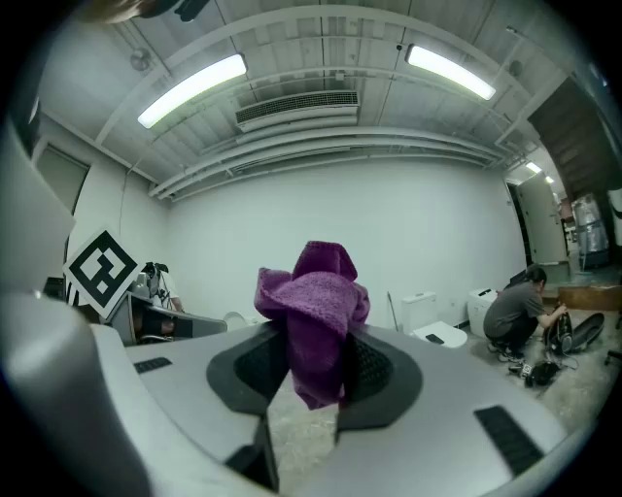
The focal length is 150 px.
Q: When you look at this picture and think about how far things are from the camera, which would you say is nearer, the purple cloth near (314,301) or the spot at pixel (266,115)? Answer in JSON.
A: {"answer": "purple cloth near (314,301)"}
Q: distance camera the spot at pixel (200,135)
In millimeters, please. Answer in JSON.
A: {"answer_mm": 1444}
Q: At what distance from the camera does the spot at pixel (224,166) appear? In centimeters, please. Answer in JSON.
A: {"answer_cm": 170.6}
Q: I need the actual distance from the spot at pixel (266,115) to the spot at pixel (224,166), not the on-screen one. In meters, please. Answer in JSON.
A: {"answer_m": 0.903}
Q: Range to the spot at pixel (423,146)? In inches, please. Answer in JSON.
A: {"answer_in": 62.2}
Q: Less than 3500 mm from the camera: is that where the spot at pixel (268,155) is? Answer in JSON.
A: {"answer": true}
